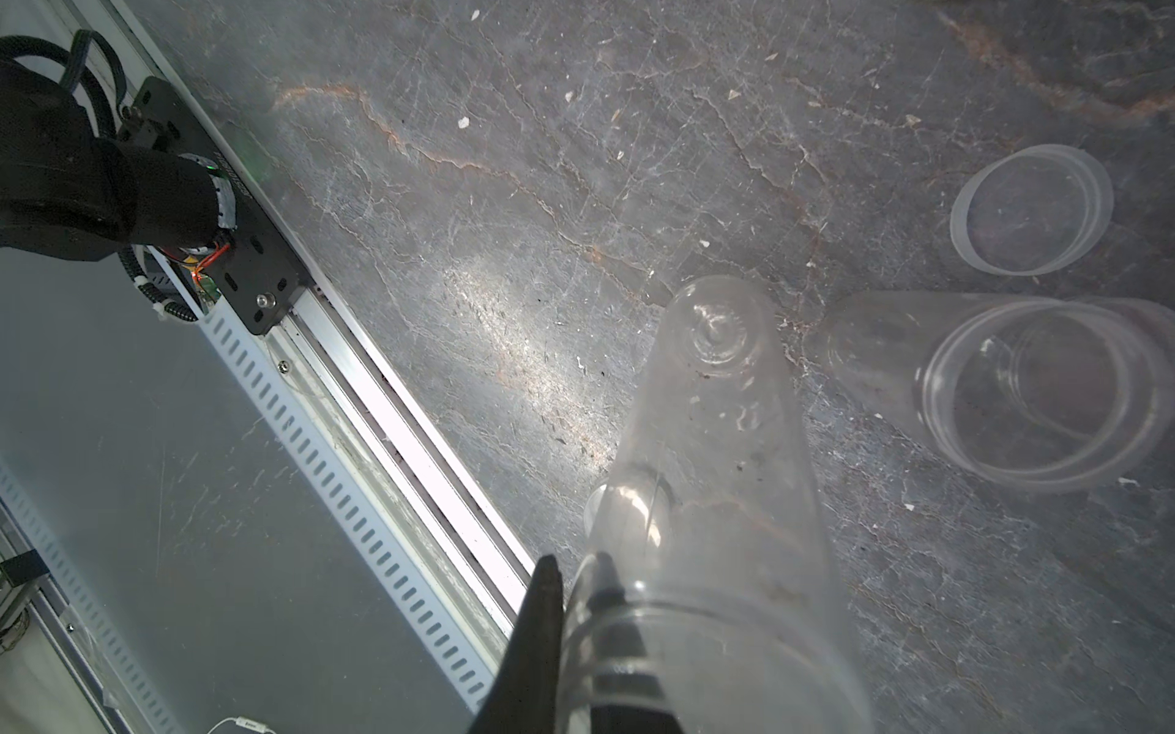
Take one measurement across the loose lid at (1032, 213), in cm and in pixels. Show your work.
Physical span ~ 5.8 cm
Opposite edges: (1006, 157), (1058, 269)
Span in the image = sqrt((1058 - 1006)**2 + (269 - 157)**2) = 123 px
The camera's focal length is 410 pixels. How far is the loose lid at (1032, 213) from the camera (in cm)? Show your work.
Distance = focal length * physical span / span in the image = 410 * 5.8 / 123 = 19.3 cm
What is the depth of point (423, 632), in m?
0.34
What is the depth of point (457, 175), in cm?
27.7
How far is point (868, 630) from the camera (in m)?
0.25
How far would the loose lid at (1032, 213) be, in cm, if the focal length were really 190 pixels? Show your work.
Distance = focal length * physical span / span in the image = 190 * 5.8 / 123 = 9.0 cm
